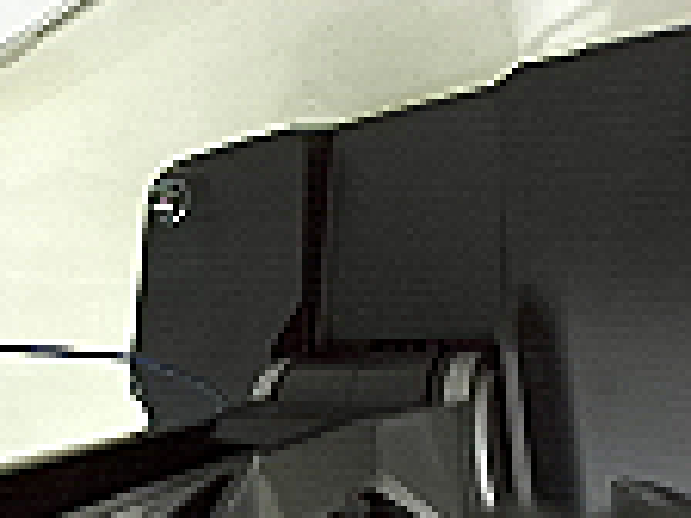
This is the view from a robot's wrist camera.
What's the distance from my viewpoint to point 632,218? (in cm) 39.7 centimeters
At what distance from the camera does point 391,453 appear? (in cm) 29.4 centimeters
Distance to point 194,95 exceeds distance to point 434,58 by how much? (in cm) 21.3 centimeters
